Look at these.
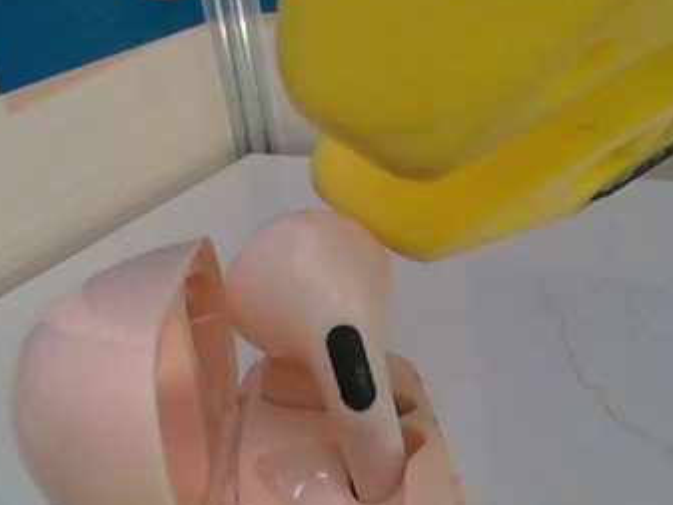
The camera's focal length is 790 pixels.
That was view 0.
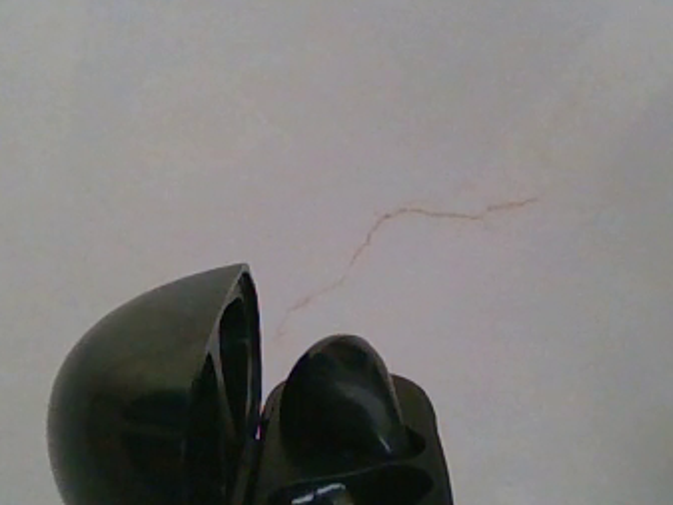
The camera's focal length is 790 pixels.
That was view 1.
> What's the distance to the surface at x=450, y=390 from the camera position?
~23.8 centimeters.
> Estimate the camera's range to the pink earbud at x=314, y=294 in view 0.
~6.6 centimeters.
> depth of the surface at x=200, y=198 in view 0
~69.9 centimeters.
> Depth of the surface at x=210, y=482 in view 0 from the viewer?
~6.7 centimeters.
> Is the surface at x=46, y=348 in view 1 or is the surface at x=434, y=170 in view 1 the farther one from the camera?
The surface at x=434, y=170 in view 1.
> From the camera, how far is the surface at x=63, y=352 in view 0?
~6.1 centimeters.
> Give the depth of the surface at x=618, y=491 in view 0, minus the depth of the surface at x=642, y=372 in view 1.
4.4 centimeters.
